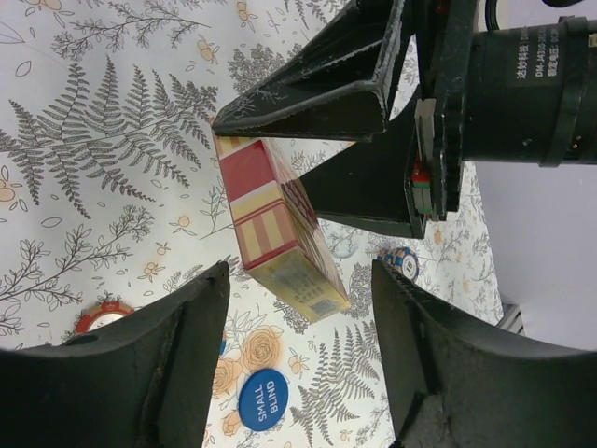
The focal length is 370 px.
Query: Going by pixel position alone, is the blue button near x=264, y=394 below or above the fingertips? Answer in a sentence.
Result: The blue button near x=264, y=394 appears below the fingertips in the picture.
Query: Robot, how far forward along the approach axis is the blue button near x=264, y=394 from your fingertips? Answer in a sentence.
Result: Along where the gripper points, the separation between its tips and the blue button near x=264, y=394 is 0.8 cm.
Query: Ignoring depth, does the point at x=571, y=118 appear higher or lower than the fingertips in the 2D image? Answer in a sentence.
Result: The point at x=571, y=118 is higher in the 2D image.
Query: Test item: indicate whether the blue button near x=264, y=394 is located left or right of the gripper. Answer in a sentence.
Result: The lateral correction needed for the blue button near x=264, y=394 is to the left.
